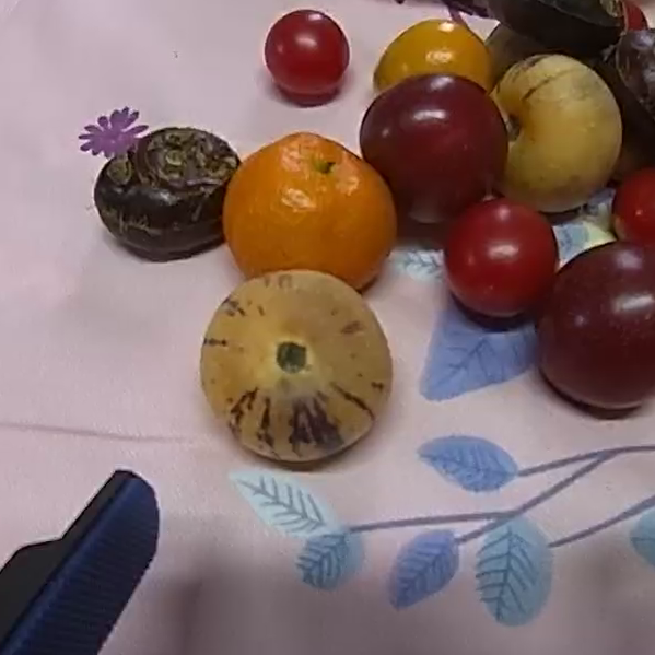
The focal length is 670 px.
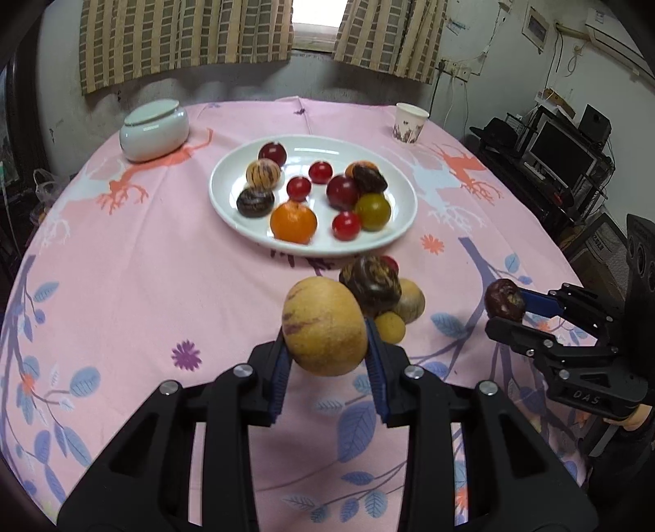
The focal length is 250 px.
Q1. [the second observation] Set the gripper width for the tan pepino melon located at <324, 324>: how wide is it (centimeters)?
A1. 3.3 centimeters

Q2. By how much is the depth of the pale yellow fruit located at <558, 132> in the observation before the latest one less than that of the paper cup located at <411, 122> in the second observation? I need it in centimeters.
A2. 25.7 centimeters

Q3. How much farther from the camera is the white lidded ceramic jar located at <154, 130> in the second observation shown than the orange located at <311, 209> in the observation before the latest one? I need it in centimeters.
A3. 14.0 centimeters

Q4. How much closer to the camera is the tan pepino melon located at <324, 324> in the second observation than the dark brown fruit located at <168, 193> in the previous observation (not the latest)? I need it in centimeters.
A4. 8.0 centimeters

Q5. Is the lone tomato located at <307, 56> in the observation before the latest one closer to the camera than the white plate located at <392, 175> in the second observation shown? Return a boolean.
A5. True

